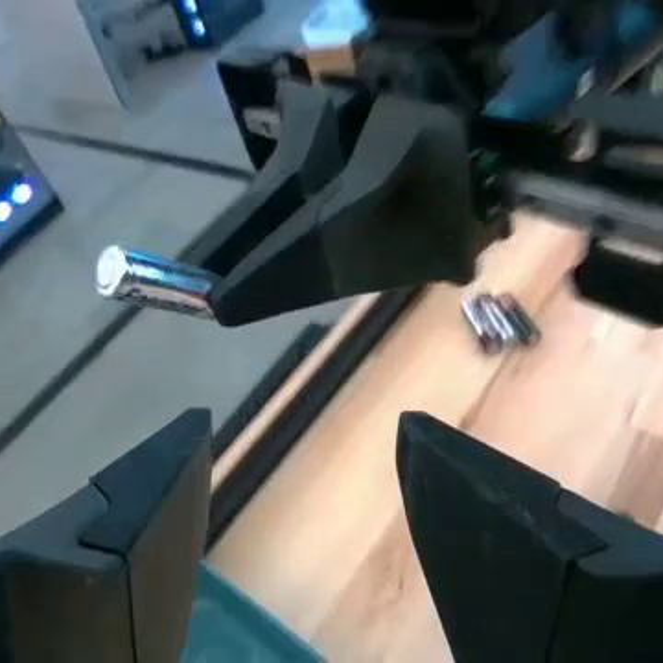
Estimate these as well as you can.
30 millimetres of clearance, enough for the silver battery at pixel <146, 279>? True or false?
Answer:
true
Depth estimate for the silver battery at pixel <146, 279>, please. A rough figure will do. Say it as you would aloud.
Answer:
one hundred fifty-four millimetres
How long is the silver battery at pixel <146, 279> at its longest point? A rough figure will do. Say it as you would aloud.
Answer:
thirty-one millimetres
